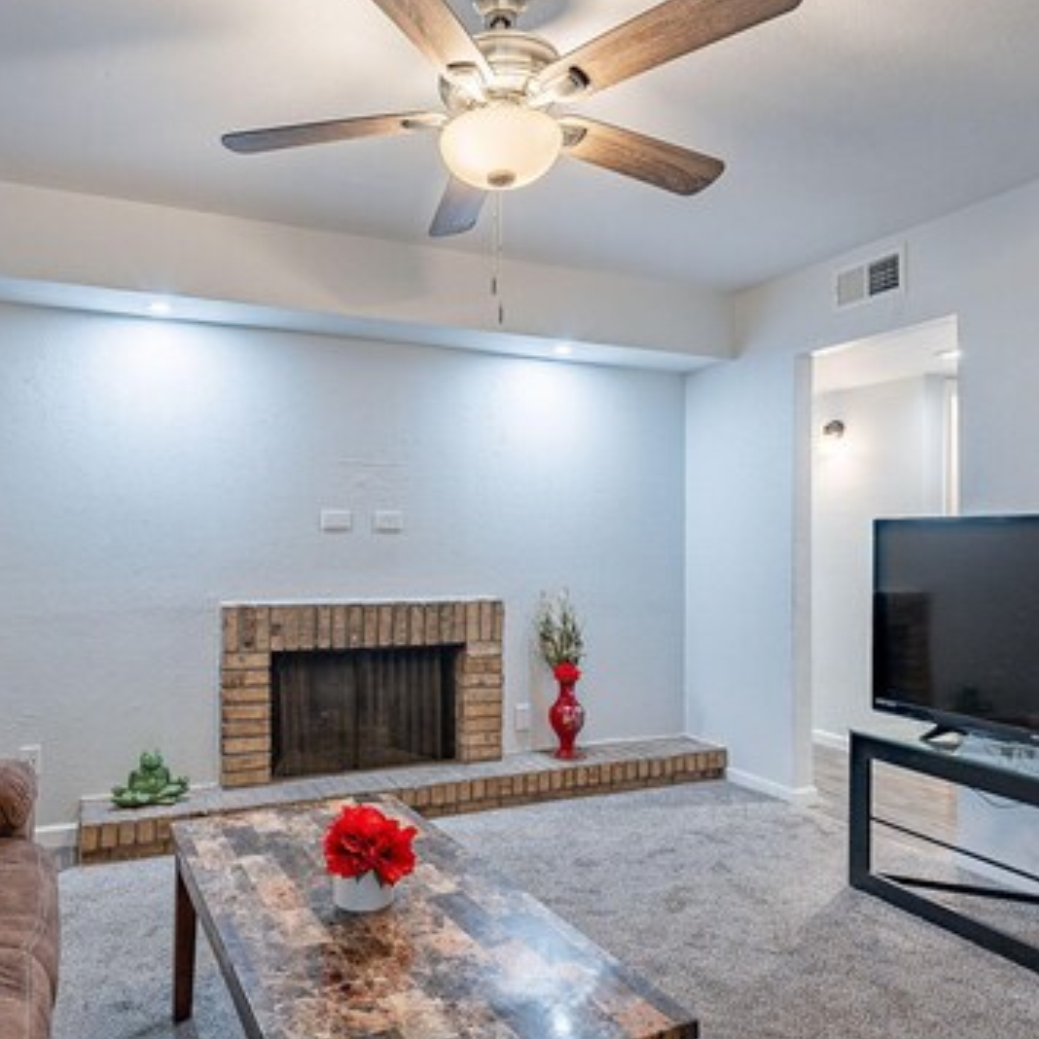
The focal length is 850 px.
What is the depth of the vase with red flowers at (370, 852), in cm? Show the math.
Opposite edges: (369, 802), (369, 913)
True span: about 23.2 cm
Span in the image = 913 - 802 = 111 px
Depth = focal length * true span / span in the image = 850 * 23.2 / 111 = 177.7 cm
